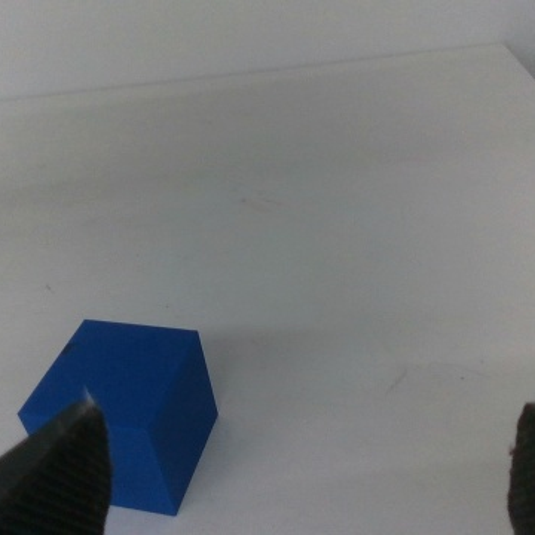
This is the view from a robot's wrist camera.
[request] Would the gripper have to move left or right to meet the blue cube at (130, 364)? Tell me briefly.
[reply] Left, judging by the image.
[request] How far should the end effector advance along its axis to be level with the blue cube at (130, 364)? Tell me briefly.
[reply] Around 4.6 inches to go.
